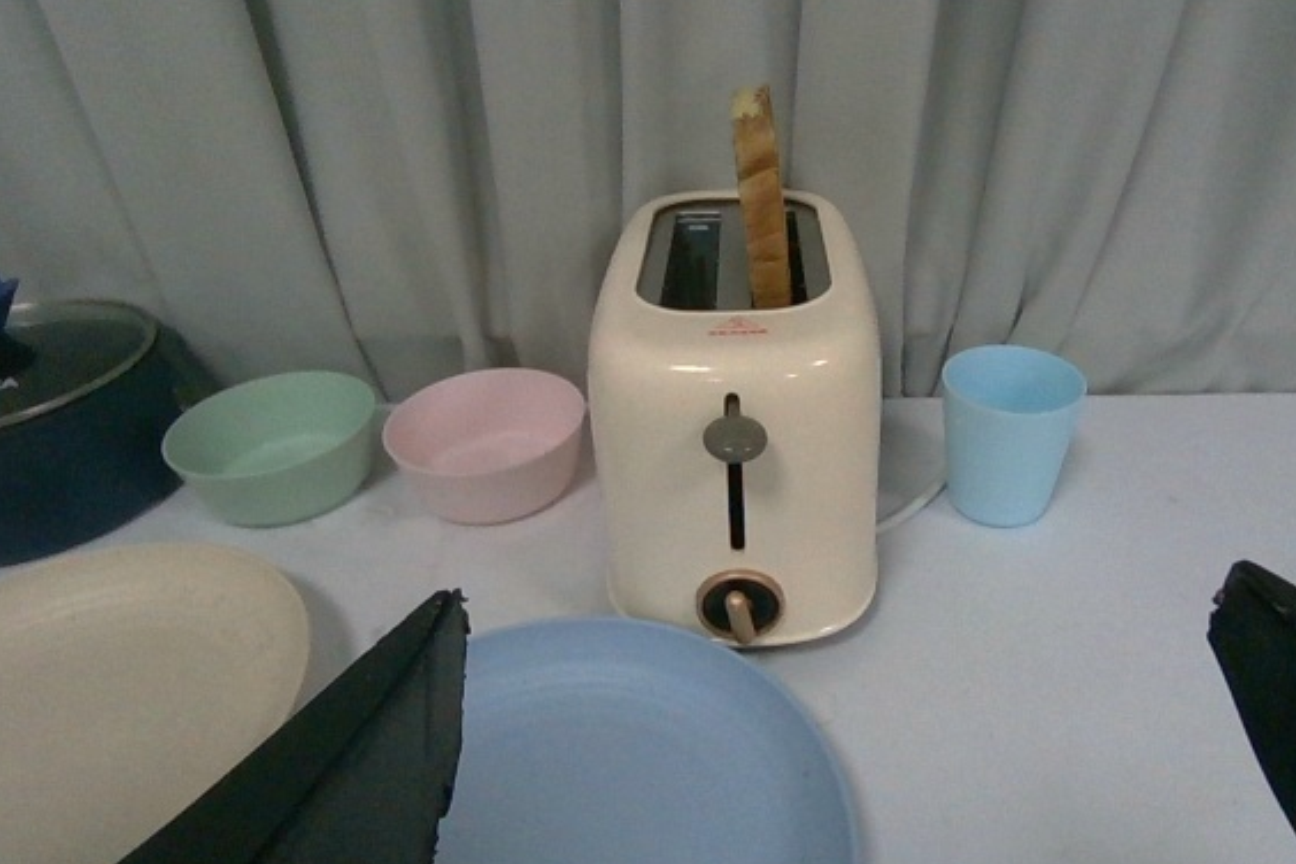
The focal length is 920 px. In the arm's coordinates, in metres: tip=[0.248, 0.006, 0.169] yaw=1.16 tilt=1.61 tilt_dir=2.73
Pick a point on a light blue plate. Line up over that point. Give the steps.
Light blue plate: at (649, 787)
Where the gripper would land: below the picture
Error right in the picture ≈ -0.049 m
Error up in the picture ≈ 0.174 m
Picture right, in the arm's axes = (cos(yaw), sin(yaw)) = (cos(1.16), sin(1.16)) = (0.399, 0.917)
Picture up, in the arm's axes = (-sin(yaw), cos(yaw)) = (-0.917, 0.399)
Move = error right × picture right + error up × picture up = -0.049 × (0.399, 0.917) + 0.174 × (-0.917, 0.399) = (-0.179, 0.024) m
New position = tip + move = (0.248, 0.006) + (-0.179, 0.024) = (0.069, 0.030) m
Length of the move = √((-0.179)² + 0.024²) = 0.181 m
Lined up before moving (within 0.02 m)? 0.181 ≥ 0.02, so no
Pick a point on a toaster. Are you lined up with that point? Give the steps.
Toaster: at (736, 414)
Where the gripper would land: below the picture
Error right in the picture ≈ -0.010 m
Error up in the picture ≈ 0.235 m
Picture right, in the arm's axes = (cos(yaw), sin(yaw)) = (cos(1.16), sin(1.16)) = (0.399, 0.917)
Picture up, in the arm's axes = (-sin(yaw), cos(yaw)) = (-0.917, 0.399)
Move = error right × picture right + error up × picture up = -0.010 × (0.399, 0.917) + 0.235 × (-0.917, 0.399) = (-0.219, 0.085) m
New position = tip + move = (0.248, 0.006) + (-0.219, 0.085) = (0.029, 0.091) m
Length of the move = √((-0.219)² + 0.085²) = 0.235 m
Lined up (within 0.02 m)? 0.235 ≥ 0.02, so no
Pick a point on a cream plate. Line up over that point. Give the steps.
Cream plate: at (148, 660)
Where the gripper would land: below the picture
Error right in the picture ≈ -0.293 m
Error up in the picture ≈ 0.242 m
Picture right, in the arm's axes = (cos(yaw), sin(yaw)) = (cos(1.16), sin(1.16)) = (0.399, 0.917)
Picture up, in the arm's axes = (-sin(yaw), cos(yaw)) = (-0.917, 0.399)
Move = error right × picture right + error up × picture up = -0.293 × (0.399, 0.917) + 0.242 × (-0.917, 0.399) = (-0.339, -0.172) m
New position = tip + move = (0.248, 0.006) + (-0.339, -0.172) = (-0.091, -0.166) m
Length of the move = √((-0.339)² + (-0.172)²) = 0.380 m
Lined up before moving (within 0.02 m)? 0.380 ≥ 0.02, so no
